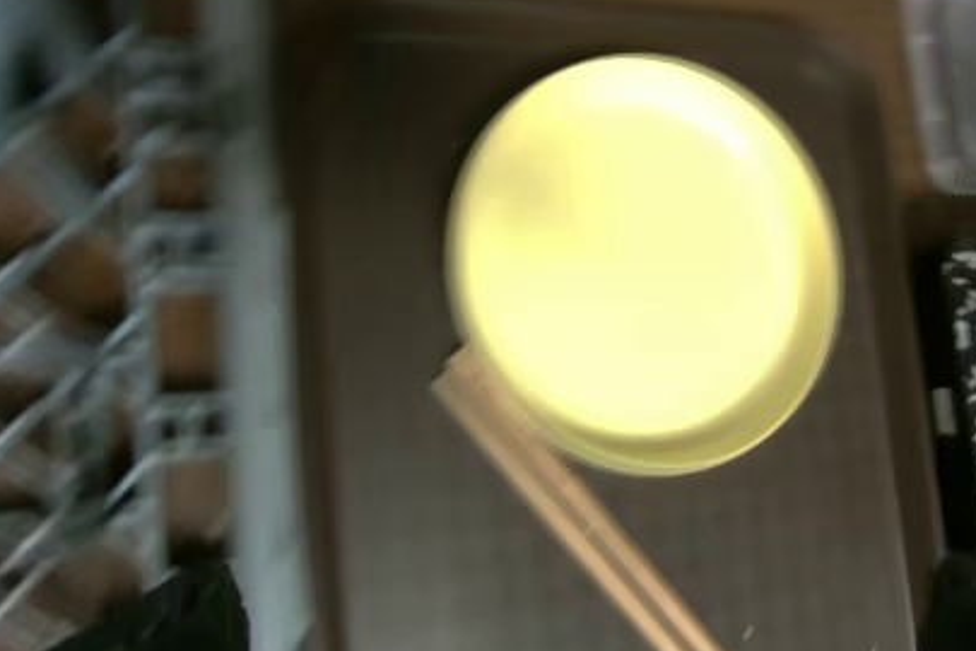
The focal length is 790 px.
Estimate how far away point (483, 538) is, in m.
0.325
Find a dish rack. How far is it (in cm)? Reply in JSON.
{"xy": [22, 406], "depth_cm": 26.4}
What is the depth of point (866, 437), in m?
0.396
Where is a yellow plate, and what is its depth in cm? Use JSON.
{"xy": [644, 242], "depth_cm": 36.4}
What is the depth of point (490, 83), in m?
0.348
